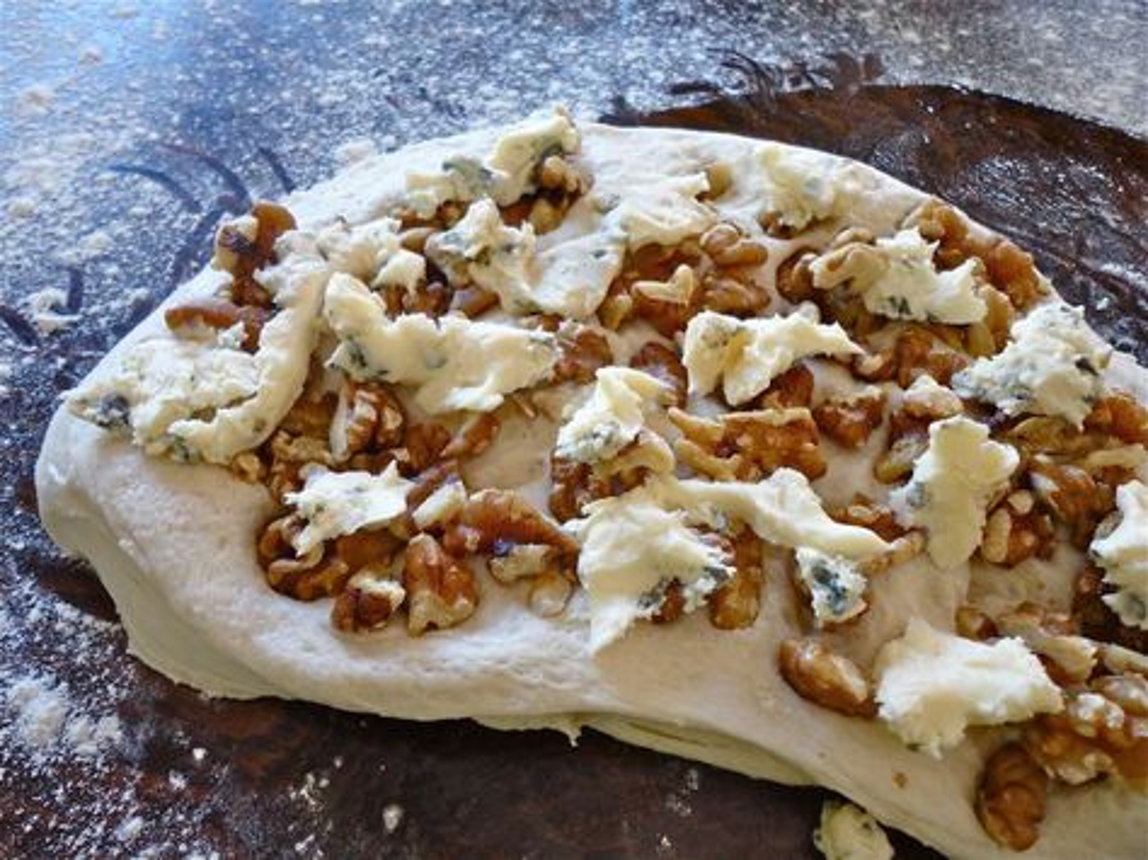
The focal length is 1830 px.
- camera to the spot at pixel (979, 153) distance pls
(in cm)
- Around 44.7 cm.
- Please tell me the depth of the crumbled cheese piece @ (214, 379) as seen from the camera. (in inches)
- Around 13.3 in.
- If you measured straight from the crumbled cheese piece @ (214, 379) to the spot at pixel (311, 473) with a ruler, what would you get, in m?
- Around 0.026 m.
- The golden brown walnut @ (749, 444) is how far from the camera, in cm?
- Around 33.0 cm.
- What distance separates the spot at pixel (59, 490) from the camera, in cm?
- Around 34.5 cm.
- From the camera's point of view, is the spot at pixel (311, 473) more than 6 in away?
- Yes.
